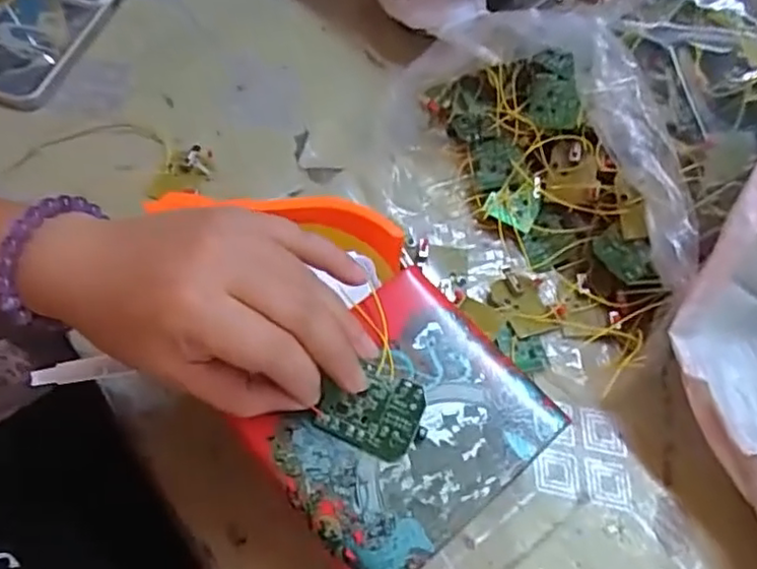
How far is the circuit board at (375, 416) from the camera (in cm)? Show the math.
Edges: (322, 380), (421, 430)
Real size ~ 4.8 cm
Size in the image = sqrt((421 - 322)**2 + (430 - 380)**2) = 111 px
Focal length ~ 670 px
Distance from the camera = focal length * real size / size in the image = 670 * 4.8 / 111 = 29.0 cm
